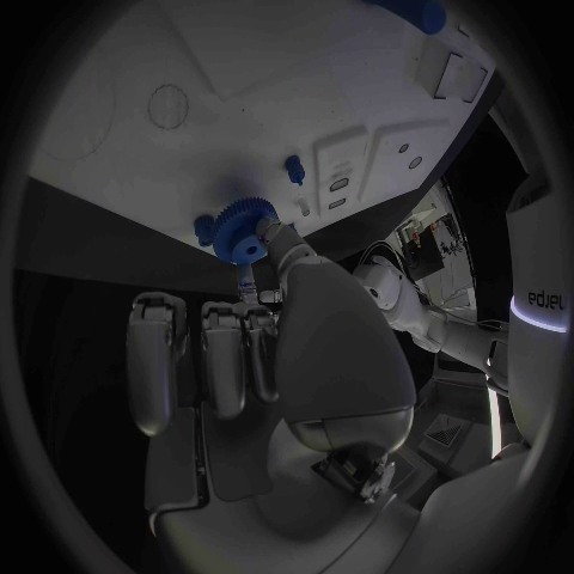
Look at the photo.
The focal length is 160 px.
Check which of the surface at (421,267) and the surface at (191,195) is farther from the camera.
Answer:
The surface at (421,267).
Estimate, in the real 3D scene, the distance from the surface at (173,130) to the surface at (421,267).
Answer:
70.4 in.
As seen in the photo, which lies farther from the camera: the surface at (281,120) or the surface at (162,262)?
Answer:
The surface at (162,262).
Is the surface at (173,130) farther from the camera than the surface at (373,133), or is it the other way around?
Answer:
The surface at (373,133).
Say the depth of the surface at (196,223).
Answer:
5.5 in.
